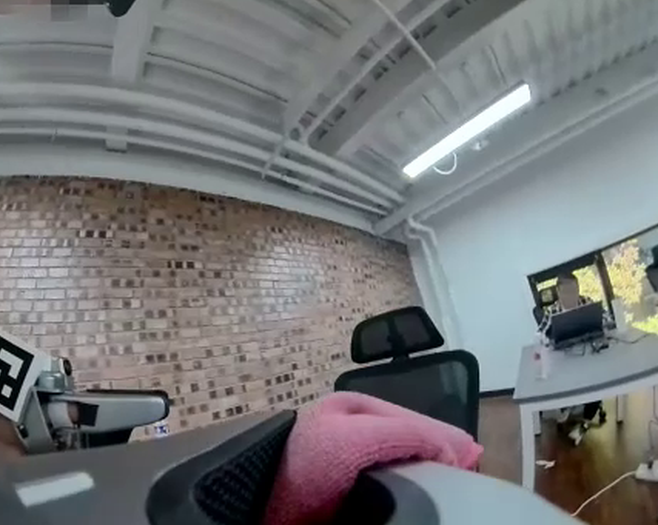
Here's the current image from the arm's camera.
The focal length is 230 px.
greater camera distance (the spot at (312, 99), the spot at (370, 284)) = the spot at (370, 284)
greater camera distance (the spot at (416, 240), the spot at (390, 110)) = the spot at (416, 240)
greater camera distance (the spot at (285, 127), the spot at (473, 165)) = the spot at (473, 165)
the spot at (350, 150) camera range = 192 cm
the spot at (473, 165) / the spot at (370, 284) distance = 163 cm
